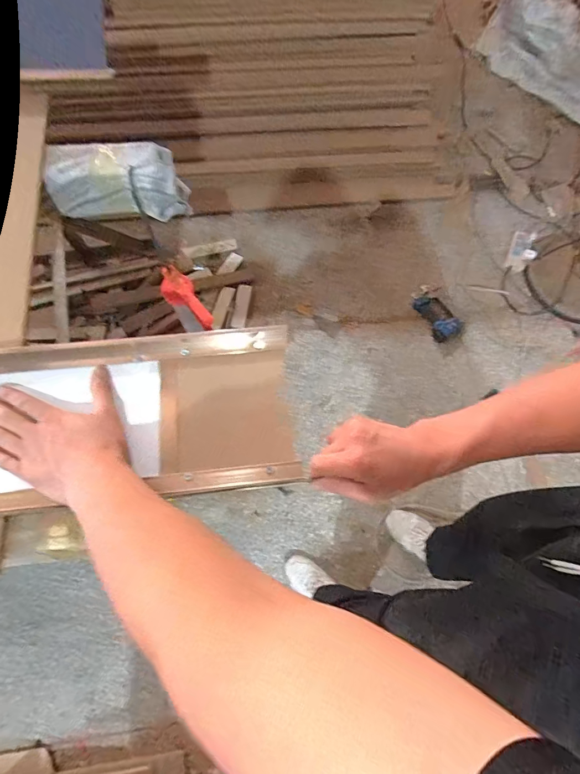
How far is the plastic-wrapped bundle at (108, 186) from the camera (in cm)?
62.5
